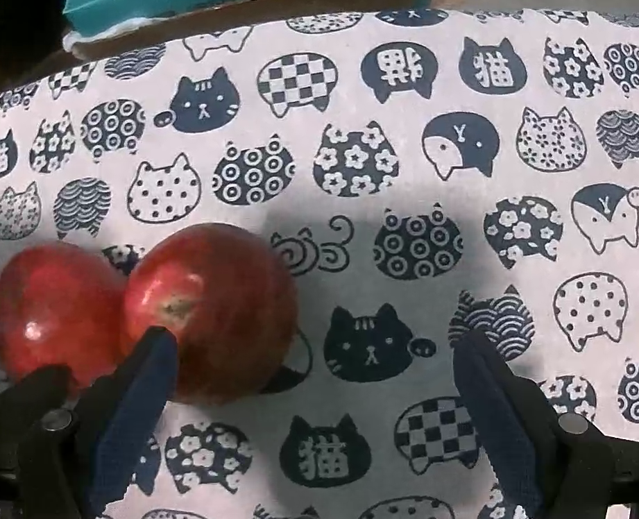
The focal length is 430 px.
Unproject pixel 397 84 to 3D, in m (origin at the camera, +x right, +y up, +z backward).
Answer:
(0.039, 0.087, -0.198)

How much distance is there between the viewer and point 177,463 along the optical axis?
0.569ft

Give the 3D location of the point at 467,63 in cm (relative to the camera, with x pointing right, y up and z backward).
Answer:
(7.7, 9.9, -19.4)

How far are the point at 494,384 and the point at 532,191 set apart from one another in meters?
0.134

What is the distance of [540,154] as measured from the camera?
0.192 m

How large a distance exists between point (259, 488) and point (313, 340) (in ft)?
0.236

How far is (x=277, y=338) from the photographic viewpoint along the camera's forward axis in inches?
6.03

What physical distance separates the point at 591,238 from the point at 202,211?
0.194 metres

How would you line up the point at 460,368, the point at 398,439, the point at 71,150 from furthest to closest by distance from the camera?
the point at 71,150 → the point at 398,439 → the point at 460,368

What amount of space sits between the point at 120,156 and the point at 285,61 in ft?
0.340

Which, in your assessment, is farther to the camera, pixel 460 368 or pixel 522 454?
pixel 460 368

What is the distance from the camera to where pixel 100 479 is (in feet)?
0.218

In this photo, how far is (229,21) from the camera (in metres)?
0.340

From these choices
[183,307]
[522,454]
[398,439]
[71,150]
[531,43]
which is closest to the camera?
[522,454]

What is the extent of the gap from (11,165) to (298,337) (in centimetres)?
21.1

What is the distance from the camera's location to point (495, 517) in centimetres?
15.0

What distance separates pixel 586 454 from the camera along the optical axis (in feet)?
0.213

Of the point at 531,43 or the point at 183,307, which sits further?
the point at 531,43

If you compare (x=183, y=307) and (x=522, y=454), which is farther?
(x=183, y=307)

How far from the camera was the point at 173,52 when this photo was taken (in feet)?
0.693

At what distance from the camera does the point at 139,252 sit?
0.203 metres

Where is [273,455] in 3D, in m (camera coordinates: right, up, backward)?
(-0.020, -0.086, -0.173)

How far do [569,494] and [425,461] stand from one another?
4.63 inches
